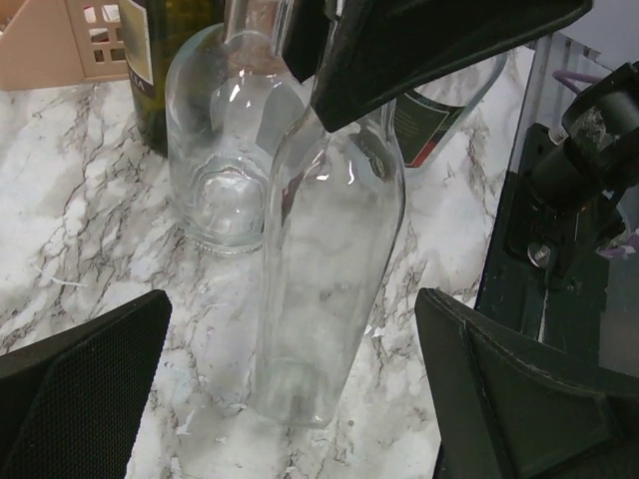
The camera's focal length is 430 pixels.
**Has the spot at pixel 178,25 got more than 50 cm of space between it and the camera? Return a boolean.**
False

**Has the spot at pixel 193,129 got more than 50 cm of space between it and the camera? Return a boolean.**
False

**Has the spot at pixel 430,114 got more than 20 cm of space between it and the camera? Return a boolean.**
True

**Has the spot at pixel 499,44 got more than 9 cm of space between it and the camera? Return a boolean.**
True

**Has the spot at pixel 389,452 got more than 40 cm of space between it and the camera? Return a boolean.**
False

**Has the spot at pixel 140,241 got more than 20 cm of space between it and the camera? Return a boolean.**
True

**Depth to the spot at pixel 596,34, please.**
61.5 cm

